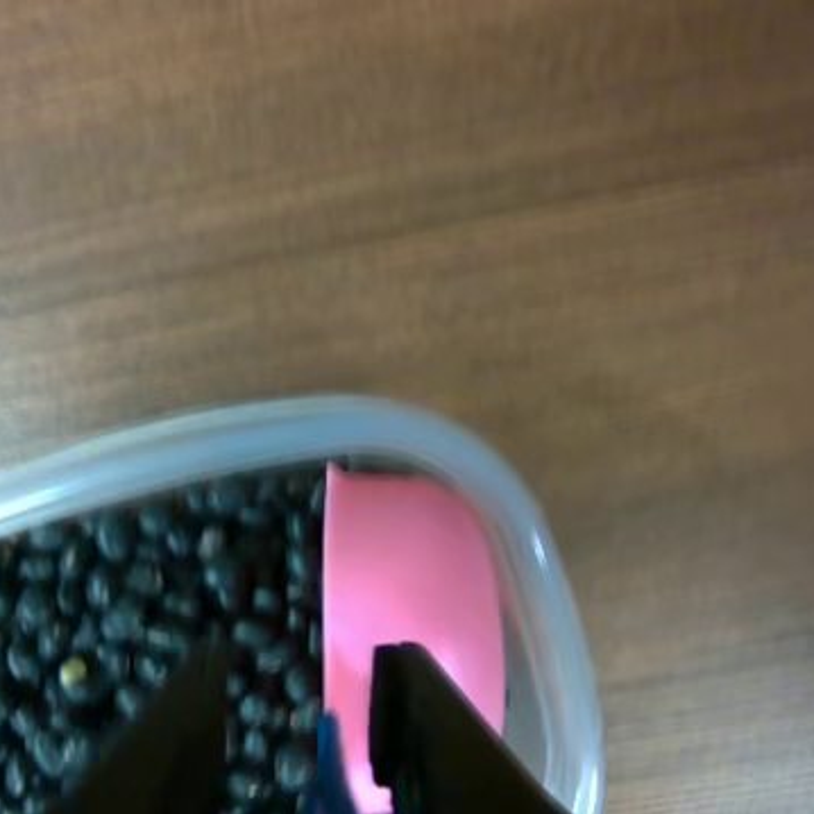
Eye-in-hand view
Query: How far should I advance the hand so its fingertips are level with the pink scoop @ <411, 577>? Give it in inches. Round it. Don't use digits.
Result: two inches
Query: How far is the beans @ <94, 636> displaced sideways from the gripper fingers? Give it in inches. Round it. Don't use digits.
Result: left two inches
Query: How much does the wrist need to advance for the fingertips to be even with the beans @ <94, 636>? Give it in inches. Round it. Don't use digits.
Result: two inches
